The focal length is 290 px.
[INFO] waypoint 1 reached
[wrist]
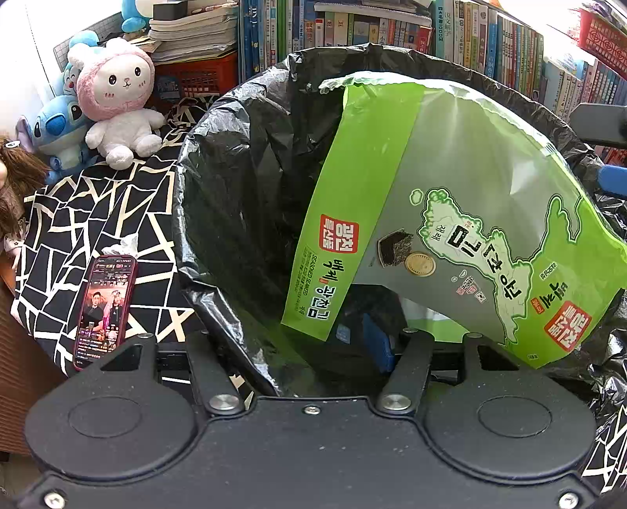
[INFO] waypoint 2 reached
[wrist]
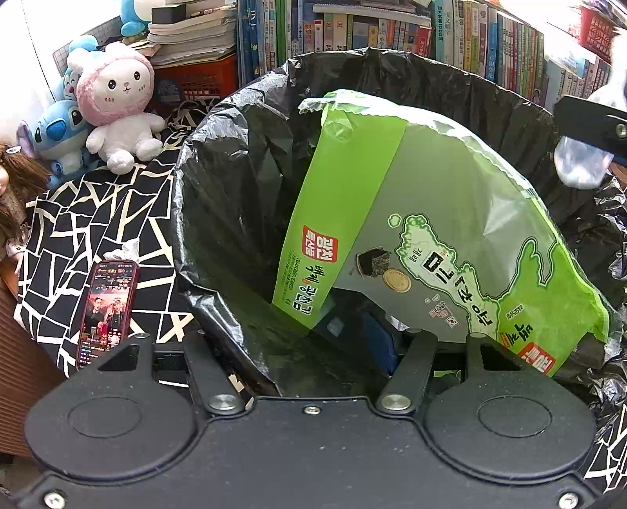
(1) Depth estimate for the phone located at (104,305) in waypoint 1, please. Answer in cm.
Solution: 30.7 cm.
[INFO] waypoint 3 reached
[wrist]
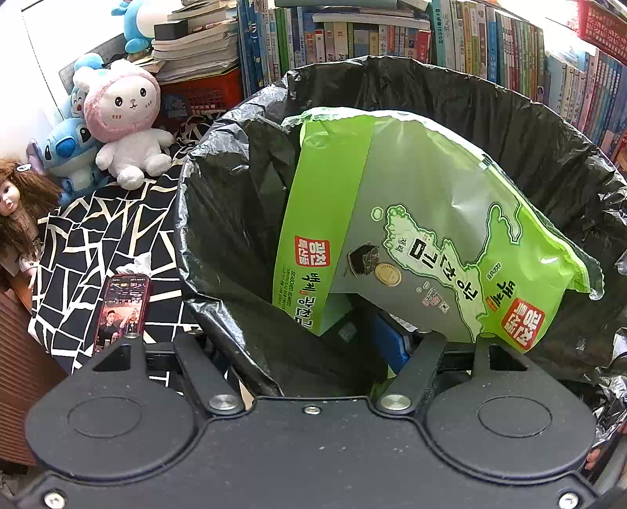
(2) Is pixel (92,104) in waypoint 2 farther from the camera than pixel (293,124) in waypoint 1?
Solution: Yes.
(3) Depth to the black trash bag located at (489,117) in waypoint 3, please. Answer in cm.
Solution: 20.6 cm.
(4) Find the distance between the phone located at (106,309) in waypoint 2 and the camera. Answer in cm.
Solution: 30.9 cm.
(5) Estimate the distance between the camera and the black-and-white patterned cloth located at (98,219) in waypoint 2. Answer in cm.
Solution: 39.8 cm.
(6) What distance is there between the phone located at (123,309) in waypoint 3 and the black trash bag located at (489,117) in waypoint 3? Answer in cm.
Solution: 47.6 cm.
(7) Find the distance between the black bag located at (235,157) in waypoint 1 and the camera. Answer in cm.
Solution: 14.6 cm.
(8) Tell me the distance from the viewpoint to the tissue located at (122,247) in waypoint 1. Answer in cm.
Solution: 36.2 cm.
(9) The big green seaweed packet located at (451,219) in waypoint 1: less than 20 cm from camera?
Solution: Yes.
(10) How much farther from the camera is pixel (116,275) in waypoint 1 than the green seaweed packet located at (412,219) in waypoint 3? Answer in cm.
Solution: 22.6 cm.
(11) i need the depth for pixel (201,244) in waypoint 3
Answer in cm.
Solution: 11.5 cm.
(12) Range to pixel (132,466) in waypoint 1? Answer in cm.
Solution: 3.4 cm.
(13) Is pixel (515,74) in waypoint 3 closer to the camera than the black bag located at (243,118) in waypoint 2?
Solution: No.
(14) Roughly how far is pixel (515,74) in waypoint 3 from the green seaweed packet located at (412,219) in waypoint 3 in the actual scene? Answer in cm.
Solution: 53.6 cm.
